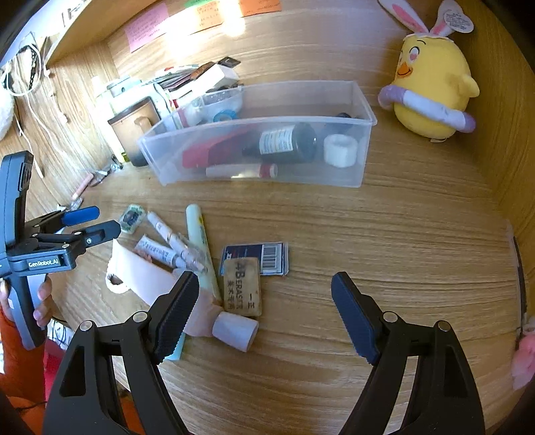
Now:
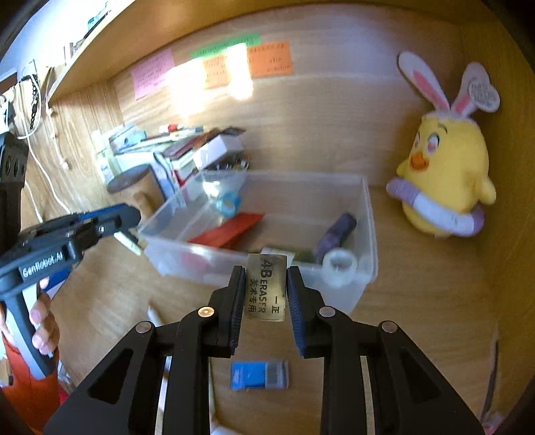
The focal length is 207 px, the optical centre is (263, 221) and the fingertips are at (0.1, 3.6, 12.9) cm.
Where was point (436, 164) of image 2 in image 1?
[419, 68]
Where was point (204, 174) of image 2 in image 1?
[202, 96]
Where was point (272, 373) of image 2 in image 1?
[270, 256]
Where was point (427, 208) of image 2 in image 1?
[416, 101]
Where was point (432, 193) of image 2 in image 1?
[419, 91]
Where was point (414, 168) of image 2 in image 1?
[400, 75]
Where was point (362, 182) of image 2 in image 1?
[353, 83]
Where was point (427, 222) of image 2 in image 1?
[418, 114]
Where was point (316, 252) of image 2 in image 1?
[317, 137]
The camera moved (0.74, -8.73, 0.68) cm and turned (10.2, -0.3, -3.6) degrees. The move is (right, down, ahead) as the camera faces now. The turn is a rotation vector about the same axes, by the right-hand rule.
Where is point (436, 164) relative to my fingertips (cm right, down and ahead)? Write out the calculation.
In image 1: (419, 68)
Lens distortion: too large to triangulate
Depth by eye ≈ 17.6 cm
Right of the camera ≈ 20.7 cm
Down from the camera ≈ -6.8 cm
Offset = (right, down, depth) - fingertips = (20.7, -6.8, 17.6) - (0.1, 3.6, 12.9) = (20.6, -10.4, 4.7) cm
Between the fingers? no
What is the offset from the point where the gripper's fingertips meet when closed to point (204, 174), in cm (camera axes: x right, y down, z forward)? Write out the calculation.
In image 1: (202, 96)
Lens distortion: too large to triangulate
Depth by eye ≈ 32.6 cm
Right of the camera ≈ -9.9 cm
Down from the camera ≈ -7.8 cm
Offset = (right, down, depth) - fingertips = (-9.9, -7.8, 32.6) - (0.1, 3.6, 12.9) = (-10.0, -11.4, 19.7) cm
Between the fingers? no
